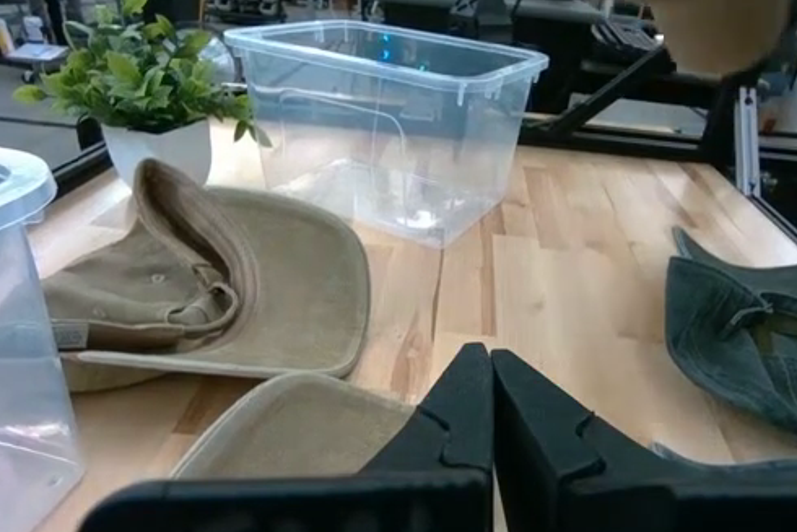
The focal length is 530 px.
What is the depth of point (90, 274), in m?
0.39
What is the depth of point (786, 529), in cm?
3.7
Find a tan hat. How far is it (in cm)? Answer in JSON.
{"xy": [226, 290], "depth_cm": 36.5}
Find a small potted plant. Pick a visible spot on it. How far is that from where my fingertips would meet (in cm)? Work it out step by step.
Where the fingertips would meet: at (495, 371), depth ≈ 11.0 cm
Small potted plant: at (134, 80), depth ≈ 44.6 cm
Forward = object depth − fingertip depth = 44.6 − 11.0 = 33.6 cm
Right of the fingertips ≈ -27.7 cm
Down from the fingertips ≈ -18.9 cm
Distance = √(forward² + right² + down²) = √(33.6² + (-27.7)² + (-18.9)²) = 47.5 cm
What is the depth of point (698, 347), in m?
0.39
